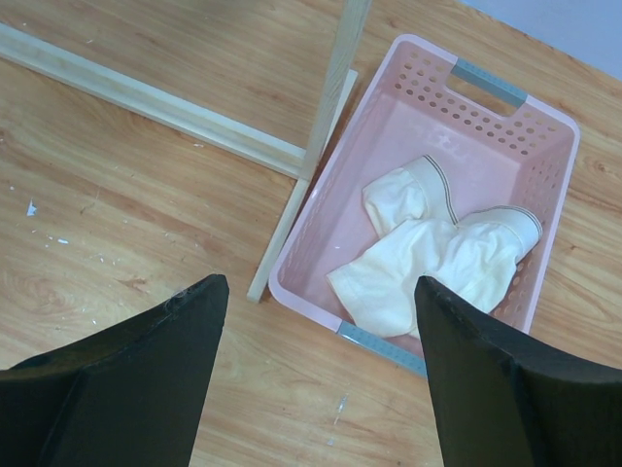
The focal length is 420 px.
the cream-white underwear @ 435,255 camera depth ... 0.367m
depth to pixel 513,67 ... 0.520m
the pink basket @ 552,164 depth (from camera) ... 0.411m
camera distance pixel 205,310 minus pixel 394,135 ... -0.334m
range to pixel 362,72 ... 0.486m
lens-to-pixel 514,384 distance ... 0.065m
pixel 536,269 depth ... 0.349m
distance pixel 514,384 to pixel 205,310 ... 0.090m
